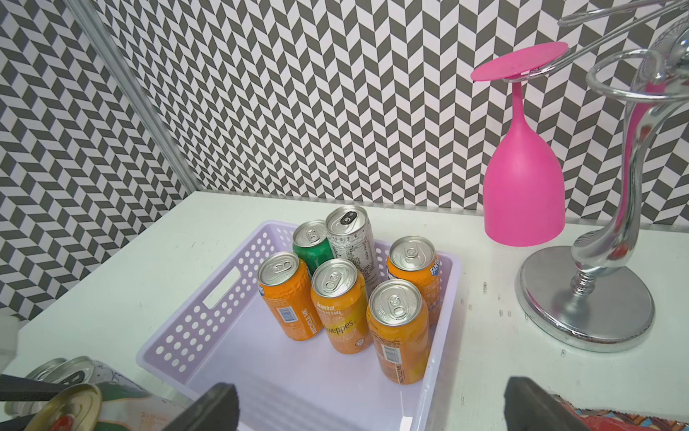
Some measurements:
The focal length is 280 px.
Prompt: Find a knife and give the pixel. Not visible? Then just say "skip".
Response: skip

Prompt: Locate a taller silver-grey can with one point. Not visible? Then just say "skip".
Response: (354, 238)

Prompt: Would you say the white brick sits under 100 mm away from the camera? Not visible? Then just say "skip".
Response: skip

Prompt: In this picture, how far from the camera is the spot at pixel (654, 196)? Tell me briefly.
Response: Estimated at 400 mm.

